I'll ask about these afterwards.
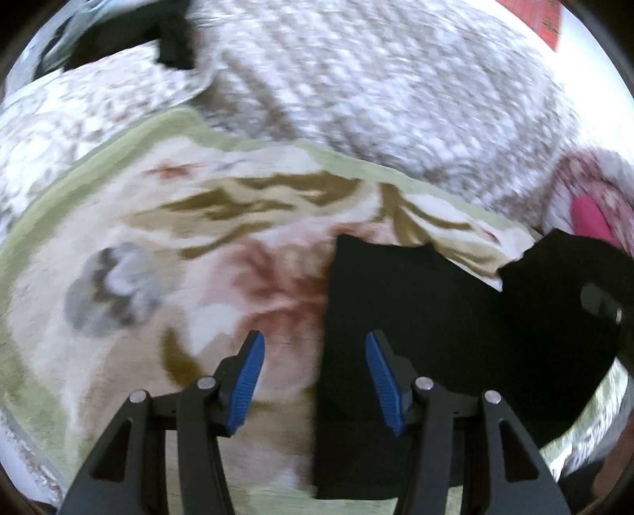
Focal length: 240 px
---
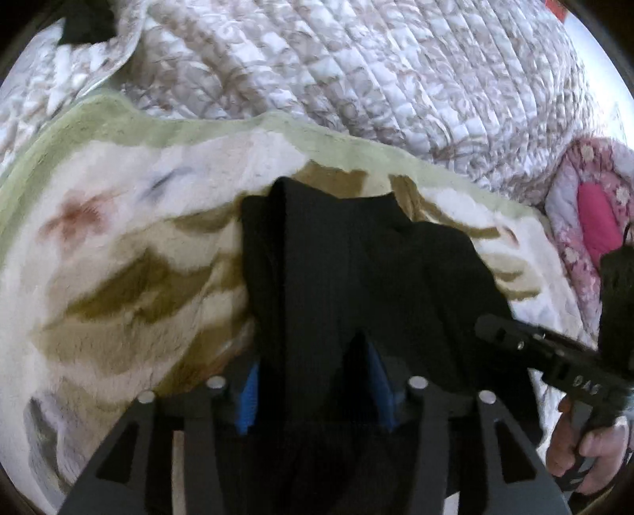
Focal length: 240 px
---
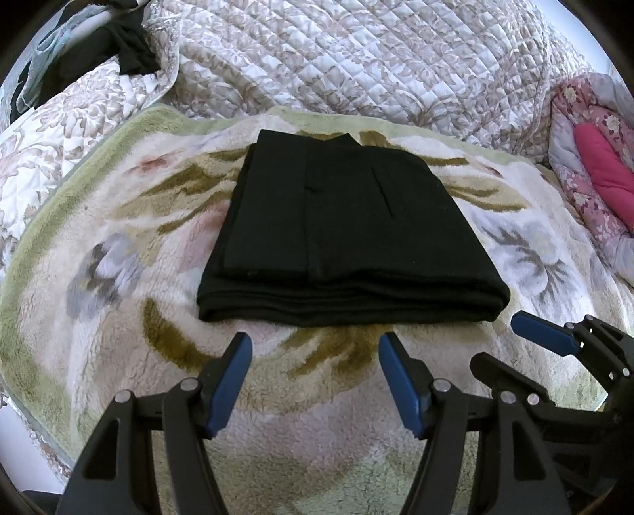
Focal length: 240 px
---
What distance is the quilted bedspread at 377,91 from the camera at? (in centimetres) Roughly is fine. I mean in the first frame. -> approximately 33 cm
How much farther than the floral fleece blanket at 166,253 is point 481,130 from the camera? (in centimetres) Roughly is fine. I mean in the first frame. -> approximately 17 cm
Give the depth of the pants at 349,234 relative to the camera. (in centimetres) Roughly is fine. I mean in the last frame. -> approximately 15 cm
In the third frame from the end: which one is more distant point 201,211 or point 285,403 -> point 201,211
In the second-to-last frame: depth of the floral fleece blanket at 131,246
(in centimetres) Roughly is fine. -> approximately 11 cm
